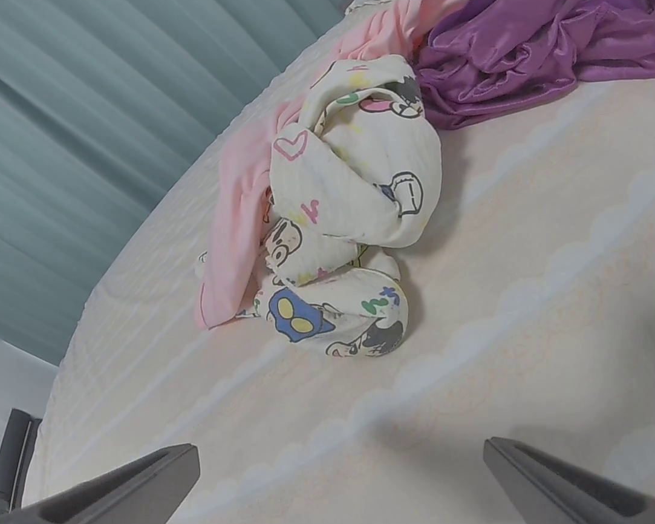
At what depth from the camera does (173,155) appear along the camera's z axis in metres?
1.364

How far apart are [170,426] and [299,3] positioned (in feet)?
4.920

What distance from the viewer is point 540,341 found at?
0.108m

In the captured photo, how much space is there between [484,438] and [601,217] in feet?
0.367

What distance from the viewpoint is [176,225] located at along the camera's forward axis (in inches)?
25.76

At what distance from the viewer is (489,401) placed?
109 mm

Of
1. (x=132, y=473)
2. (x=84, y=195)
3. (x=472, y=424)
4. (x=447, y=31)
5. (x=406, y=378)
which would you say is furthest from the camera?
(x=84, y=195)

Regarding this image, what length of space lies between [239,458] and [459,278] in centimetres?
17.1

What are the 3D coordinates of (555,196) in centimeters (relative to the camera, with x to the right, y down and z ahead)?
(11.6, -3.6, 13.8)

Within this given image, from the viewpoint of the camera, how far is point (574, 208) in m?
0.127

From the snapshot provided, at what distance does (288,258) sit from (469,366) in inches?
4.27

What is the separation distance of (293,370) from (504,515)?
138mm

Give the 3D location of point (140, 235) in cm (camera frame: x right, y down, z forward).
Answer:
(-67.7, -10.5, 104.0)

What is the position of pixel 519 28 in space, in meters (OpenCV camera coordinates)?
(0.121, -0.152, 0.157)

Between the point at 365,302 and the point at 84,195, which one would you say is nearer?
the point at 365,302

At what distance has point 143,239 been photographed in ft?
3.026

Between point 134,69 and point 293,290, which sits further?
point 134,69

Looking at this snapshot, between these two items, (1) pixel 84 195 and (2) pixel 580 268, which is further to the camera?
(1) pixel 84 195

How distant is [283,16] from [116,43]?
0.702 meters

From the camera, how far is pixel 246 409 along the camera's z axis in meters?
0.195

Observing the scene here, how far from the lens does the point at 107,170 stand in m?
1.307

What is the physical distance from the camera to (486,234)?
154 millimetres

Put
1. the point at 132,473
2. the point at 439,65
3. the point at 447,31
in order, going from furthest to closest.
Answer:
1. the point at 439,65
2. the point at 447,31
3. the point at 132,473
